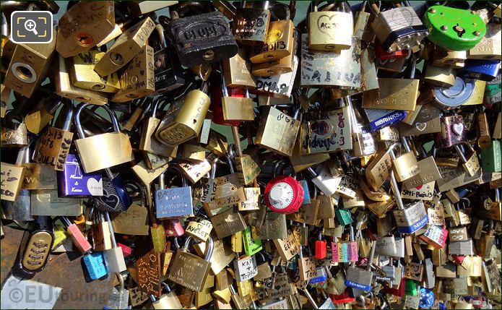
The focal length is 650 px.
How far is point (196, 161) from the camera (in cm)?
64.9
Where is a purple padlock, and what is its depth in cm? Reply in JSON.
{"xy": [78, 180], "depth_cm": 59.0}
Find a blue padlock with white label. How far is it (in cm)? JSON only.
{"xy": [173, 198], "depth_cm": 63.6}
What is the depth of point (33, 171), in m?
0.585
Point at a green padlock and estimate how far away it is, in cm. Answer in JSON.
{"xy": [454, 27], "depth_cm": 63.2}
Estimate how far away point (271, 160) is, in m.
0.709
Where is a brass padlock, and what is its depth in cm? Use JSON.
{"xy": [102, 145], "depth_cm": 58.9}
